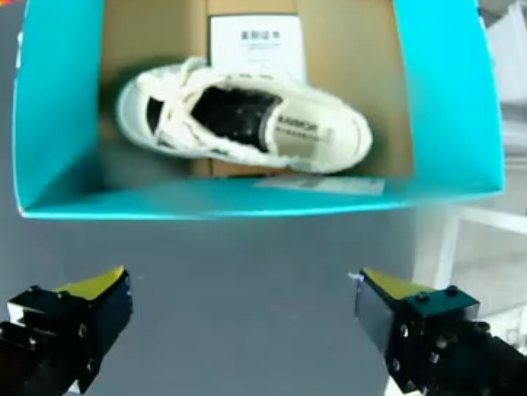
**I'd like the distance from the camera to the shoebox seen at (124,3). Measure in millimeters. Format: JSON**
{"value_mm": 335}

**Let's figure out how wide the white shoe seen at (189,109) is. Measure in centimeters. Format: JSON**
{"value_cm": 7.8}

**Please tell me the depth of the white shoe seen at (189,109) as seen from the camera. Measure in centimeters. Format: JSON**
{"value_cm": 26.7}

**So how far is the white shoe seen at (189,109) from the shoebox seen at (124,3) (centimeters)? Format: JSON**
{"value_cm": 20.4}

